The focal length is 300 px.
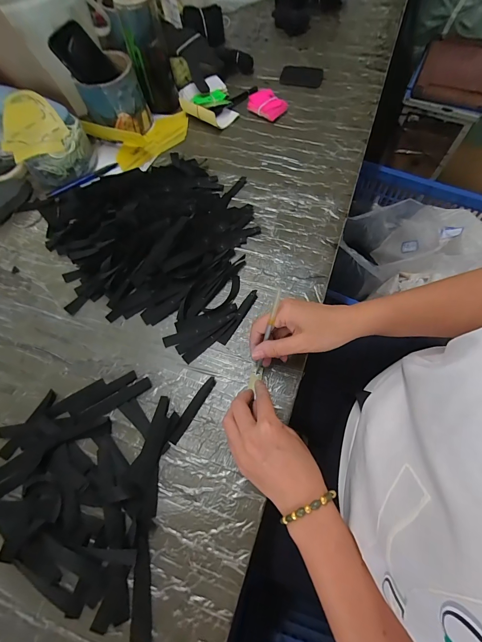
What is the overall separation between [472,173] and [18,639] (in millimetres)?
1930

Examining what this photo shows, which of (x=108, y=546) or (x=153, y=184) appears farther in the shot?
(x=153, y=184)

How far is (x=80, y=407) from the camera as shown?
0.385 meters

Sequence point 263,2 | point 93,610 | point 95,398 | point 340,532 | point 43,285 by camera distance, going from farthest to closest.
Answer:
point 263,2 > point 43,285 > point 95,398 > point 93,610 > point 340,532

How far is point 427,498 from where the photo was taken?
0.662 ft

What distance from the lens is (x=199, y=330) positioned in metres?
0.420

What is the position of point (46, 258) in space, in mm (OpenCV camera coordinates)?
(-317, -102, 490)

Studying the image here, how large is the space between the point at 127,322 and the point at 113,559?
0.275 metres

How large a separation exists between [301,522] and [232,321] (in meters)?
0.243

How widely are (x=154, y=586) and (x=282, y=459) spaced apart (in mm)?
188

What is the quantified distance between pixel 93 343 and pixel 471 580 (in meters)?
0.433

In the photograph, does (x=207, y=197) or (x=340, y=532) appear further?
(x=207, y=197)

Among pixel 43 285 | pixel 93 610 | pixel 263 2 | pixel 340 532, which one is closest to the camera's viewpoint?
pixel 340 532

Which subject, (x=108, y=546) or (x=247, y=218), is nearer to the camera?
(x=108, y=546)

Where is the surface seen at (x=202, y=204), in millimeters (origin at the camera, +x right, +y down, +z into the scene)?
(-64, -194, 499)

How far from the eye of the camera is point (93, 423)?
14.68 inches

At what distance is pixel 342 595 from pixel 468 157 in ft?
5.537

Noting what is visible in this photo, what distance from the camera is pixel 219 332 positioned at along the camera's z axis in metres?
0.415

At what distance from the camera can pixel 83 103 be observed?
55.5cm

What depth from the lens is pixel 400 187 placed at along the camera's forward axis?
30.67 inches

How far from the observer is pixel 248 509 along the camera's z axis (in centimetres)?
32.9

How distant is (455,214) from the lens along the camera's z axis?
66.3 centimetres

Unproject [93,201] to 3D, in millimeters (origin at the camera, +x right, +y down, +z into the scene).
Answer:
(-243, -197, 496)
